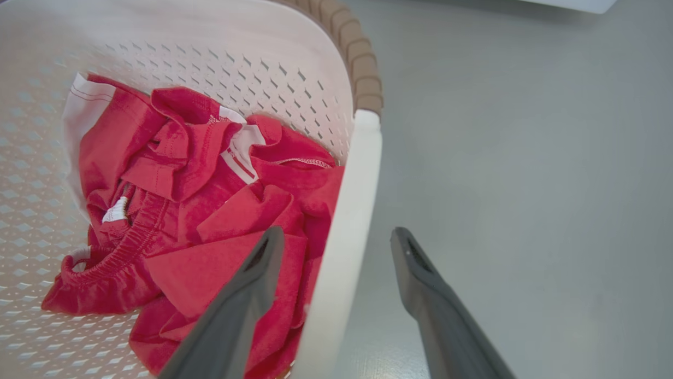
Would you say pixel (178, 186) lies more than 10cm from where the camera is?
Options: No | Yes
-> Yes
